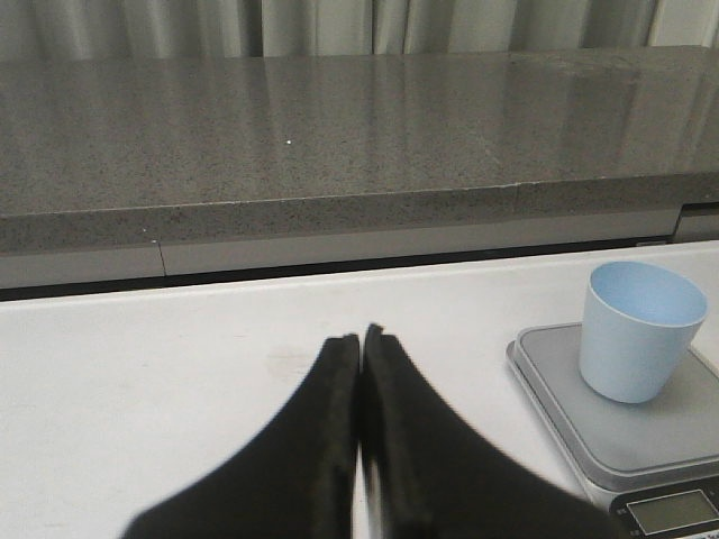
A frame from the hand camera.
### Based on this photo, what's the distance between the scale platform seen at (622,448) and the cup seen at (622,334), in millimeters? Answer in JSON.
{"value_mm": 77}

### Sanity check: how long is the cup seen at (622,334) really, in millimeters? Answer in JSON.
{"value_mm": 100}

